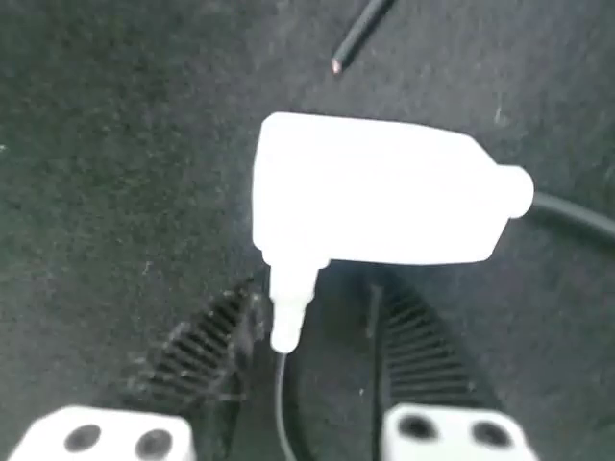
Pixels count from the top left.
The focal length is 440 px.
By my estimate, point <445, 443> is 7.0 centimetres from the camera.
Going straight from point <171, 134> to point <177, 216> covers 2.2 centimetres.
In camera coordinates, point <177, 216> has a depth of 11.4 centimetres.
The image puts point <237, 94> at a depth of 10.1 centimetres.
